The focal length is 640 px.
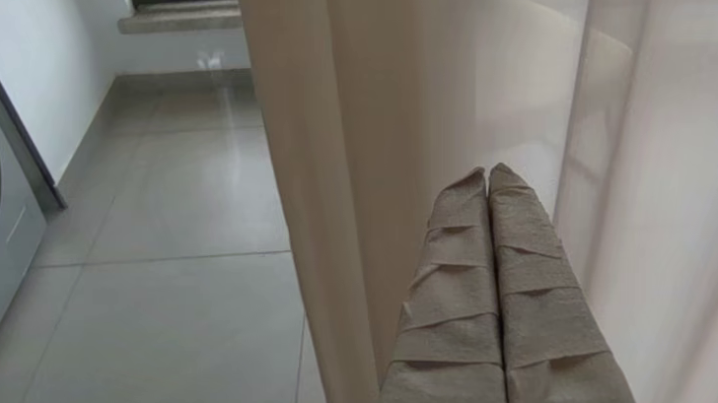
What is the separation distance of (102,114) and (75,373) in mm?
998

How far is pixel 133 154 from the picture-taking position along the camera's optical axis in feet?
6.708

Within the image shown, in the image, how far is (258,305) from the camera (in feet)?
5.151

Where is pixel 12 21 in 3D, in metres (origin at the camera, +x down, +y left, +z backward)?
(-0.459, 0.877, -1.756)

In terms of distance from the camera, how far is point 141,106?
2.214m

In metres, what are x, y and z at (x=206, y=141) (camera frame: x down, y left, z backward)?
(-0.182, 0.463, -2.056)

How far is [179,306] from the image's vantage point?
1596 mm

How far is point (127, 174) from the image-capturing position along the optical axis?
197.7 cm

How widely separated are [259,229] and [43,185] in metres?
0.590

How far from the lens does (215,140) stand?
2052 millimetres

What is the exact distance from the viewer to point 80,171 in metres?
2.015

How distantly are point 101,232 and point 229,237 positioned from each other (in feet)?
1.168

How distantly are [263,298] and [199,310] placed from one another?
152mm

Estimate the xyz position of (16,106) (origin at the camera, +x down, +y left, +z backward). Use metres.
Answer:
(-0.236, 0.858, -1.731)

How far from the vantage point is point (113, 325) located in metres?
1.576

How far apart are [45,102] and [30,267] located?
46.4 centimetres

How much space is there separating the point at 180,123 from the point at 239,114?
0.186m

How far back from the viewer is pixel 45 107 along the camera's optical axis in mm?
1872
